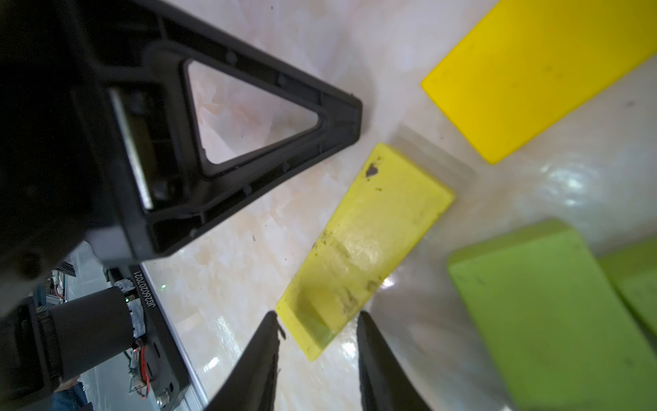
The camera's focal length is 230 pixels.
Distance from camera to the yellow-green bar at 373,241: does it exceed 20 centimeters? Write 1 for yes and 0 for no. 0
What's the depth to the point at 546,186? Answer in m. 0.065 meters.
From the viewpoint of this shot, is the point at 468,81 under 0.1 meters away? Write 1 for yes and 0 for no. 1
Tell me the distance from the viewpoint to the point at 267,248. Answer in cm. 13.1 centimeters.
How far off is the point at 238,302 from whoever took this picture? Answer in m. 0.152 meters.
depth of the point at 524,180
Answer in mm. 68 millimeters.
